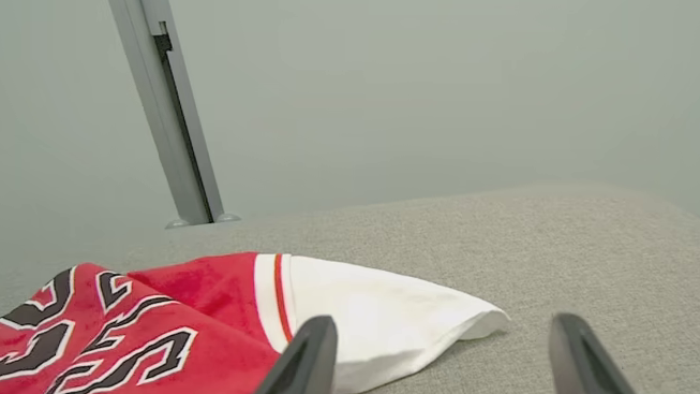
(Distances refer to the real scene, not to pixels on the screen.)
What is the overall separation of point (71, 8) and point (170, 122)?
171 millimetres

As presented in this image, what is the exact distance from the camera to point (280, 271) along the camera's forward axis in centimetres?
28.6

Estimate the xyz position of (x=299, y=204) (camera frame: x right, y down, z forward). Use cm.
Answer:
(-7.7, 1.3, 85.9)

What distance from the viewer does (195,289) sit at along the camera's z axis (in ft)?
0.931

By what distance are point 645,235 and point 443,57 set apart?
18.76 inches

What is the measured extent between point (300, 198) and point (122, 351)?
2.067 ft

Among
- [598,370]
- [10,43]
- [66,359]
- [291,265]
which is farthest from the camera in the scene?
[10,43]

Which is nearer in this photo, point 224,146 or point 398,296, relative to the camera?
point 398,296

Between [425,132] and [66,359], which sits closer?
[66,359]

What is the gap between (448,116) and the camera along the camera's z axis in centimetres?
82.5

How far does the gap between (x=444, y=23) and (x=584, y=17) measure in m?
0.213

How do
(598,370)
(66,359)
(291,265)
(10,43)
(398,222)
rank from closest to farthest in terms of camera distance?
(598,370) < (66,359) < (291,265) < (398,222) < (10,43)

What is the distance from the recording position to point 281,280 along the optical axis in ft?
0.922

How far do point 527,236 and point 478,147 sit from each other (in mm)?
464

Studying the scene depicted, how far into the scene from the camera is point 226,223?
49.4 cm

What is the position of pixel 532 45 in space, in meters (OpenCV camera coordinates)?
(0.271, -0.225, 0.795)

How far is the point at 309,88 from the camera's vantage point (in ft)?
2.622

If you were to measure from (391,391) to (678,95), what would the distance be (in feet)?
2.708

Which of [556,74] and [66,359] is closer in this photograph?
[66,359]

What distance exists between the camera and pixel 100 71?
77.6 centimetres

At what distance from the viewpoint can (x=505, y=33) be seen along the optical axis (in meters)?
0.788

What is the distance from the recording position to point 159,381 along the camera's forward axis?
209 millimetres

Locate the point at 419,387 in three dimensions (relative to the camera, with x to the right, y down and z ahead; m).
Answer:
(0.034, 0.094, 0.251)
